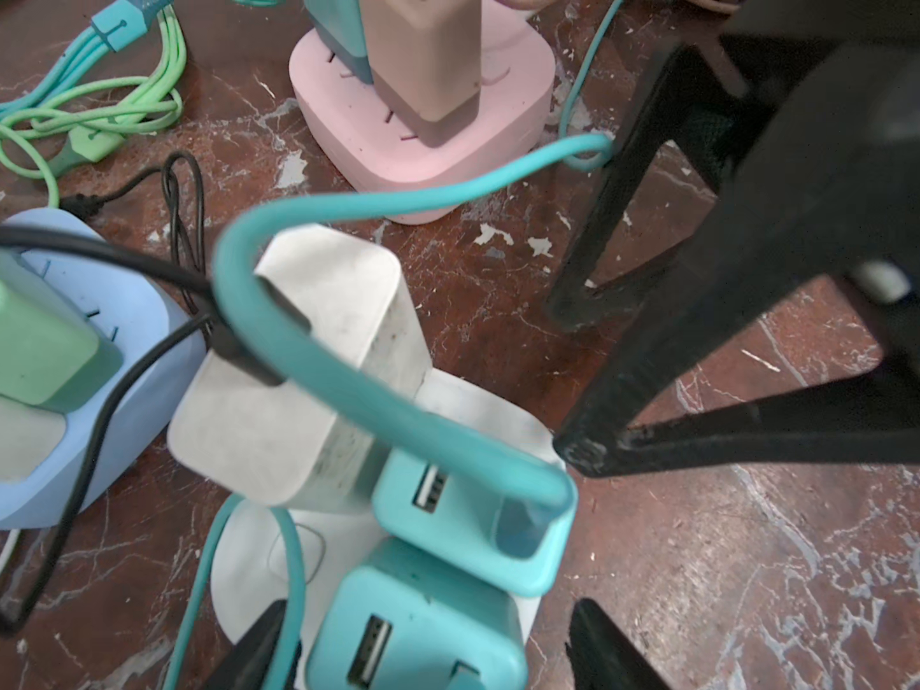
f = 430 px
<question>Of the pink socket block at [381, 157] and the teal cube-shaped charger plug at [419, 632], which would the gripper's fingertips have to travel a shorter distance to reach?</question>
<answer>teal cube-shaped charger plug</answer>
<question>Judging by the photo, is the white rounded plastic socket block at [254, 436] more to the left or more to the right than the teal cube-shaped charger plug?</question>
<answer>left</answer>
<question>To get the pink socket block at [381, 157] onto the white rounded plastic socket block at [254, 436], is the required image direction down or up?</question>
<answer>down</answer>
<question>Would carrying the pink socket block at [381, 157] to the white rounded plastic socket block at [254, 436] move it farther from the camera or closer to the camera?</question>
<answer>closer</answer>
